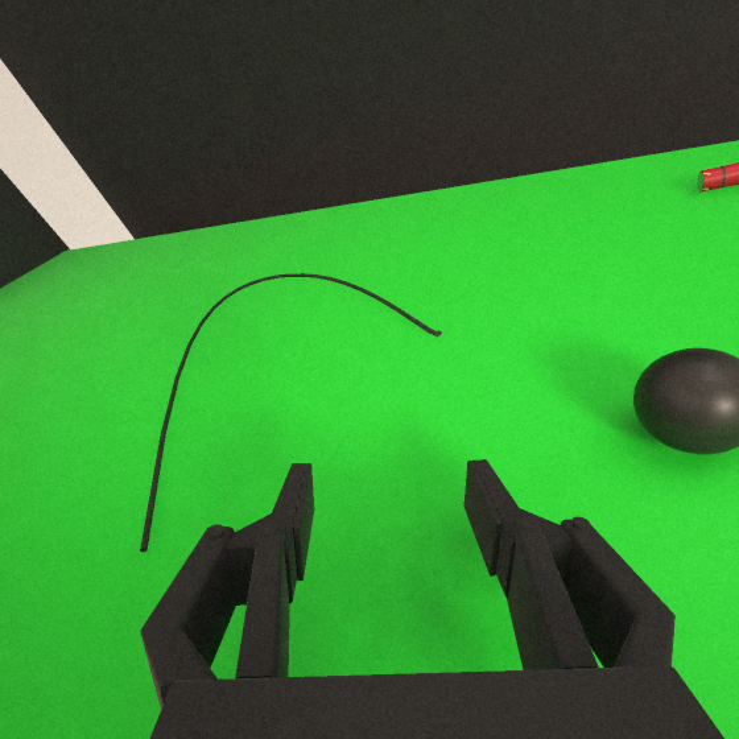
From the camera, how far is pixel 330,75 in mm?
652

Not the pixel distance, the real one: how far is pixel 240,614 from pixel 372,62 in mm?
712

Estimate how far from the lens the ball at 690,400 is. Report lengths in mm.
139

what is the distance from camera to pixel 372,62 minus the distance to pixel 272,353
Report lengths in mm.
277

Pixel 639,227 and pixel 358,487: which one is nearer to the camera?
pixel 358,487

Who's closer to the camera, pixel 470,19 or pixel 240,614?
pixel 240,614

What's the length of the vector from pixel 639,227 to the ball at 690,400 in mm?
199

